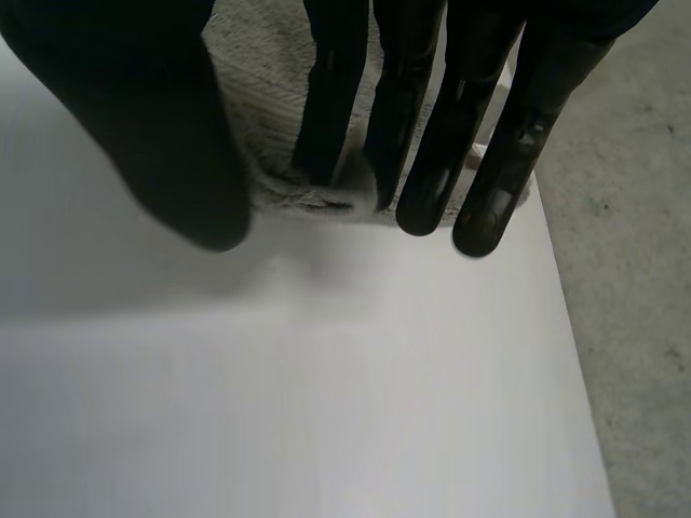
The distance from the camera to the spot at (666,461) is 524 mm.
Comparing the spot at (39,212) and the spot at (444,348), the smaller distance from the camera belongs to the spot at (39,212).
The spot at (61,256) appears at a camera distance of 110 mm.
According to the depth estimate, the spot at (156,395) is 121 mm from the camera.
